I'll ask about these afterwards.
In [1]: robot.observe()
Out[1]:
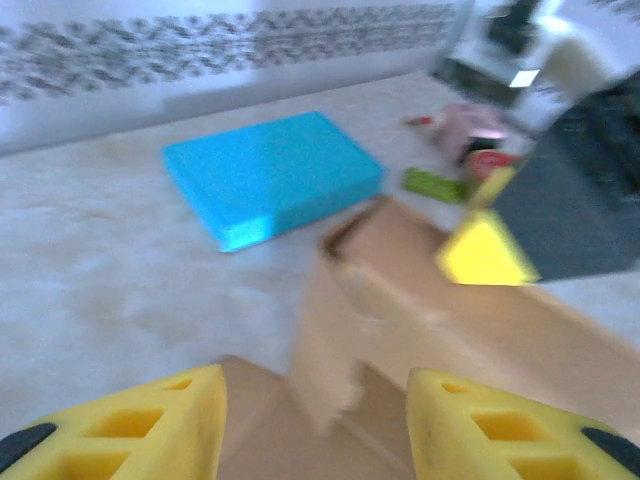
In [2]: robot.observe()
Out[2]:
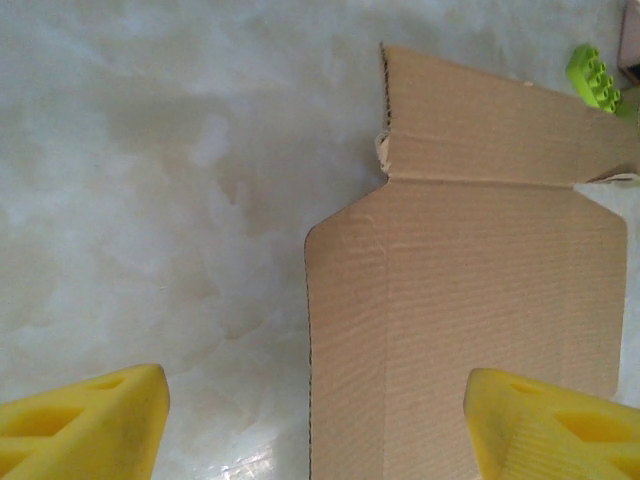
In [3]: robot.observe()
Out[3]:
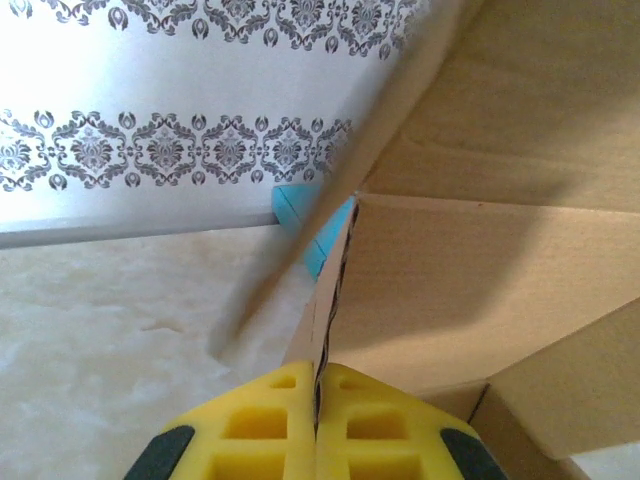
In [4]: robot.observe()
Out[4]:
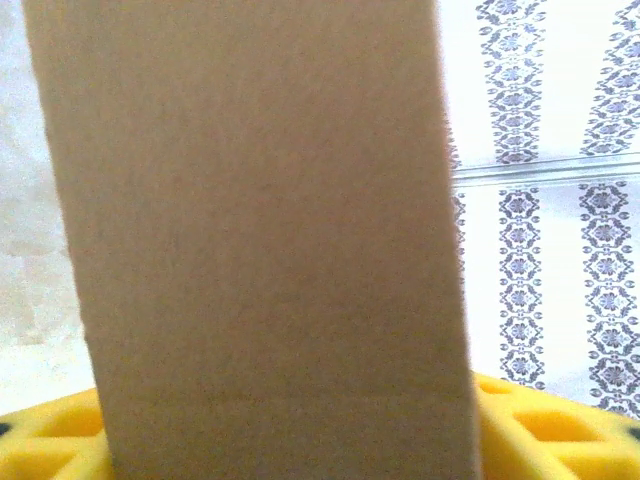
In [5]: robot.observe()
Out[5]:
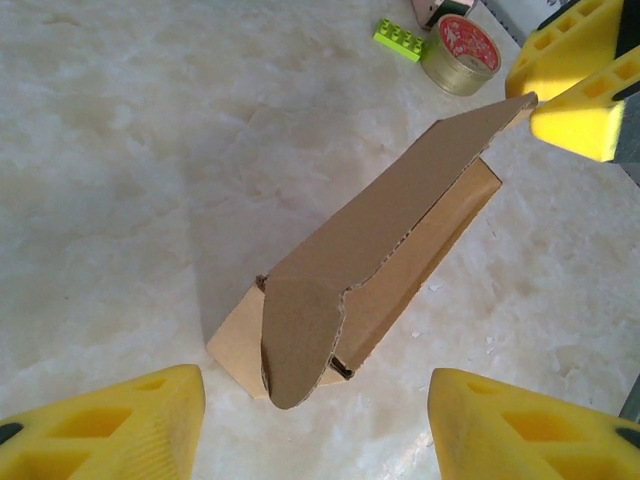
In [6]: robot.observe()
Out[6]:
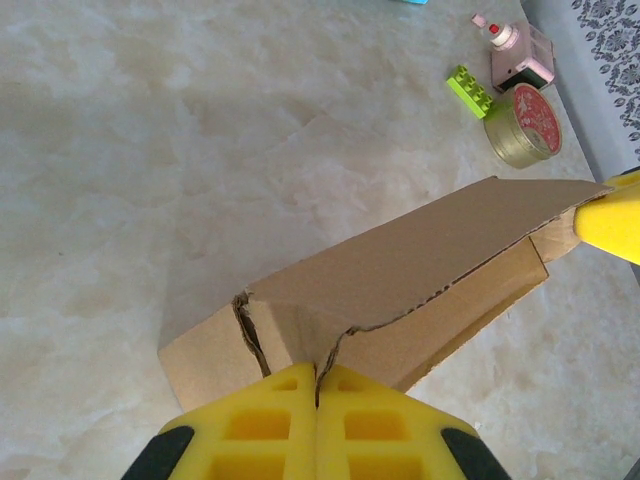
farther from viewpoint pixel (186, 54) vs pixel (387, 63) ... pixel (387, 63)
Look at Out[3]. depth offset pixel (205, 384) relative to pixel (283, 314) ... -0.061 m
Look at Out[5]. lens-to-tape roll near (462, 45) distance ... 0.477 m
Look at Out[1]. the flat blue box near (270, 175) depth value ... 0.387 m
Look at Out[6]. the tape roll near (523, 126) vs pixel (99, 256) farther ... the tape roll near (523, 126)
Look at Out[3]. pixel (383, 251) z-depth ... 0.101 m
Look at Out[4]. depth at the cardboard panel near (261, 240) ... 0.053 m
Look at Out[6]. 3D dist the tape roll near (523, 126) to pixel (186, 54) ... 0.372 m
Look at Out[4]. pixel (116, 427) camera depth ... 0.057 m
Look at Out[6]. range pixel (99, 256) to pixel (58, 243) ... 0.022 m
